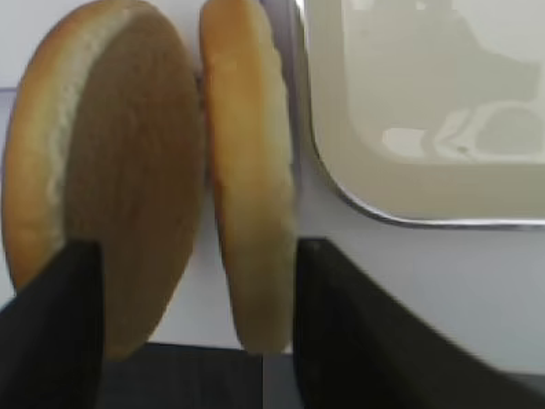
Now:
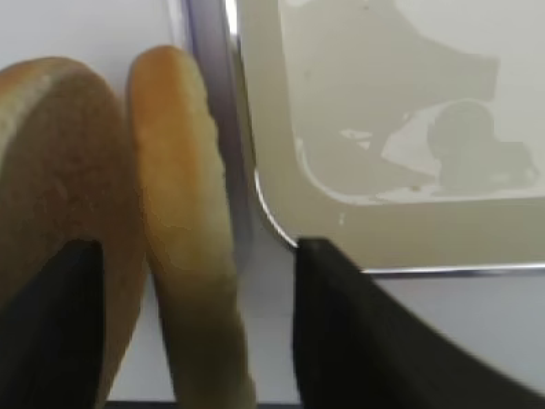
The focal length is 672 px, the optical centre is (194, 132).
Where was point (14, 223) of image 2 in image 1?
[93, 136]
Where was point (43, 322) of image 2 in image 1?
on the gripper
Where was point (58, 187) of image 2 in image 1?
[130, 115]
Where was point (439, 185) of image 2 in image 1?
[485, 147]
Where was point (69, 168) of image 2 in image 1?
[140, 100]
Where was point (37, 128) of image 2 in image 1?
[117, 56]
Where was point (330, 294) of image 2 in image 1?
on the gripper
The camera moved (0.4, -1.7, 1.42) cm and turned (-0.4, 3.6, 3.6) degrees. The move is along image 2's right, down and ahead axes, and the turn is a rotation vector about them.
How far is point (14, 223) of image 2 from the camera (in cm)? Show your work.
Match in image 1: (93, 136)
Lens distortion: small
With the camera's turn undone = (93, 136) rotated by (0.4, -3.6, -3.6) degrees = (50, 139)
Parallax in y = 139 − 223 = -84 px
Pixels from centre = 139 − 132 = 7 px
Depth = (focal length × move down − pixels from centre × move ahead) / parallax = (672 × (-1.7) − 7 × 1.42) / (-84) = (-1142.4 − 9.94) / (-84) = -1152.34 / (-84) = 13.7 cm
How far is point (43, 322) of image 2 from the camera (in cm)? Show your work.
Match in image 1: it moves with the camera, so can't triangulate
Estimated depth ≈ 8.7 cm
